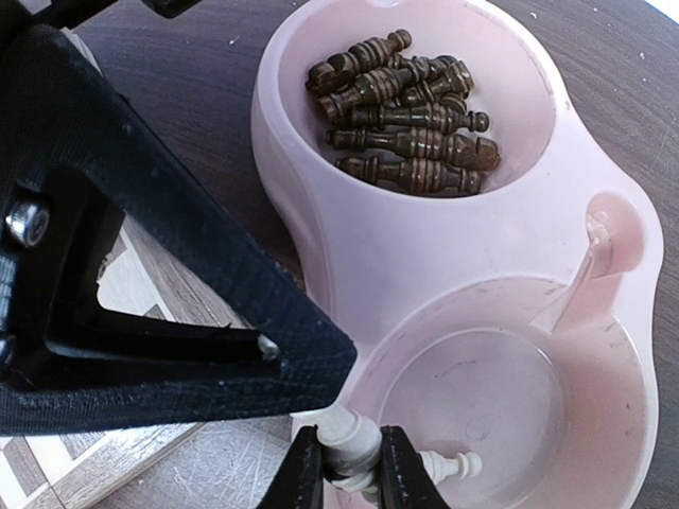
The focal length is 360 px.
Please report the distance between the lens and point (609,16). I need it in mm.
219 mm

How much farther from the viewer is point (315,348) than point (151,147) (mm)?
22 mm

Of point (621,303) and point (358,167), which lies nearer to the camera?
Point (621,303)

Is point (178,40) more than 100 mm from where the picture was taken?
Yep

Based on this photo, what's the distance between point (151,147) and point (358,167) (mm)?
126 mm

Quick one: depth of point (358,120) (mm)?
166 mm

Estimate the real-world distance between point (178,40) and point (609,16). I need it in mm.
369 mm

